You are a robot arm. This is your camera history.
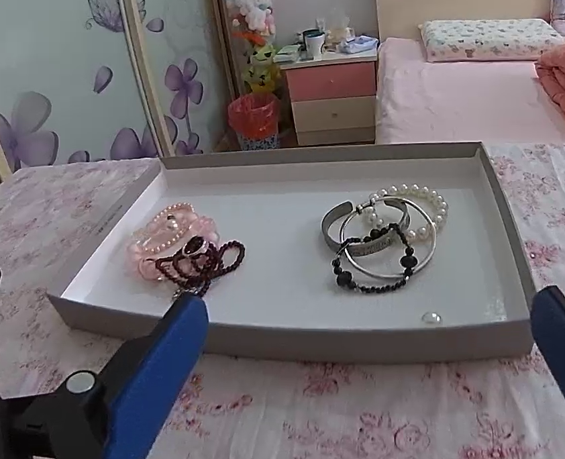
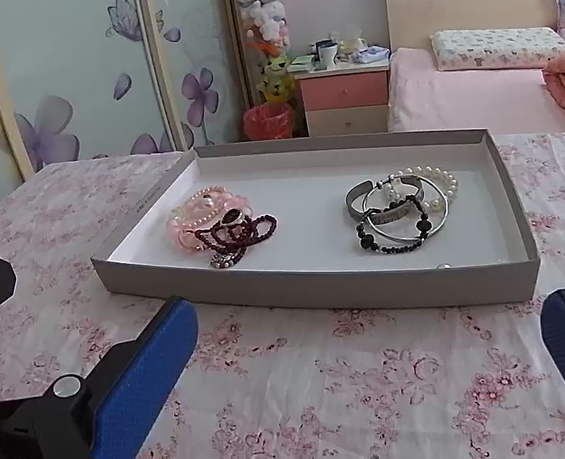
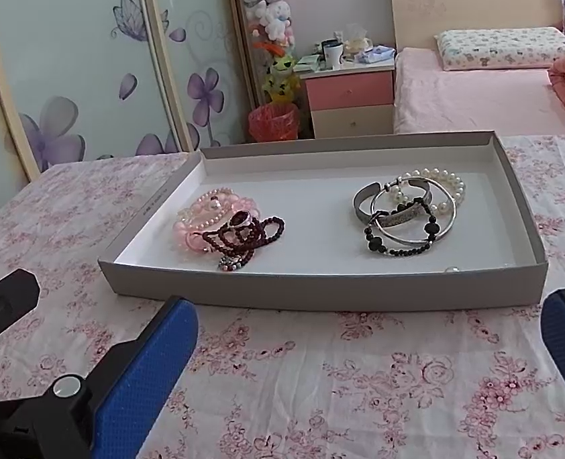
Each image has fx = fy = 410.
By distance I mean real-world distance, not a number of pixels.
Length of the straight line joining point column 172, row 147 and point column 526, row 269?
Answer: They're about 165.2 centimetres apart.
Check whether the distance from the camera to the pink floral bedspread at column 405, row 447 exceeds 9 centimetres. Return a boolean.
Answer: true
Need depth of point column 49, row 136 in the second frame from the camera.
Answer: Approximately 107.7 centimetres.
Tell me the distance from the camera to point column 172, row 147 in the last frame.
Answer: 169.9 centimetres.
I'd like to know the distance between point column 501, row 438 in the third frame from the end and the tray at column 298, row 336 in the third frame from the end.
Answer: The distance is about 11.7 centimetres.
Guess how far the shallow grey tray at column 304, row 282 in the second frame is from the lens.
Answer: Estimated at 25.4 centimetres.
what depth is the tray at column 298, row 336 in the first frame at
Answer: Looks like 21.3 centimetres.
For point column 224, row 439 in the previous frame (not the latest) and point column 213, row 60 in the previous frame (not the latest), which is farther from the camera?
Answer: It would be point column 213, row 60 in the previous frame (not the latest).
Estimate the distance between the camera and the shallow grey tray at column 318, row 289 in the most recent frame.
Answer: Roughly 25.5 centimetres.
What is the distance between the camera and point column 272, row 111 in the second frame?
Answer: Around 215.7 centimetres.
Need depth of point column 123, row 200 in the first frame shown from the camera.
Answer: It's roughly 37.5 centimetres from the lens.
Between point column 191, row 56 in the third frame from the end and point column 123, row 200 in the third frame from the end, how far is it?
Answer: It's about 172.7 centimetres.
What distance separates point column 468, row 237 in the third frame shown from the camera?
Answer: Depth: 29.2 centimetres.
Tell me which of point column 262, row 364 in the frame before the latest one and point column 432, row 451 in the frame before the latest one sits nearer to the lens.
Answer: The closer one is point column 432, row 451 in the frame before the latest one.
